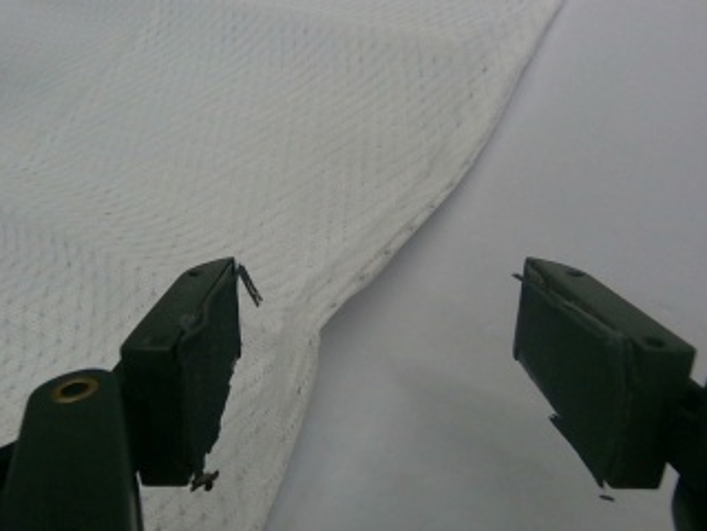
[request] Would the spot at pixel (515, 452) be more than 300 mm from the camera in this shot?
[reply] No.
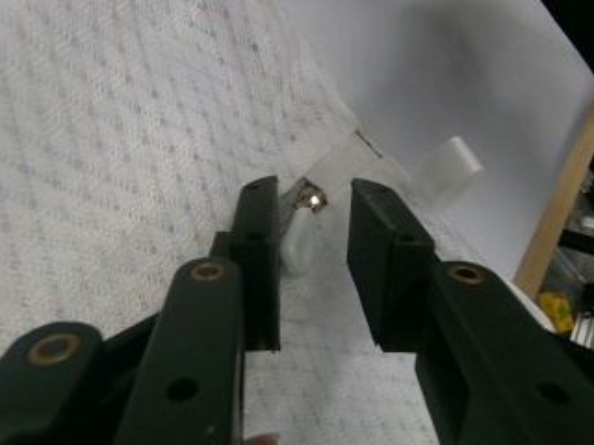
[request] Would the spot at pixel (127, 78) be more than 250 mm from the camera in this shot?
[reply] No.
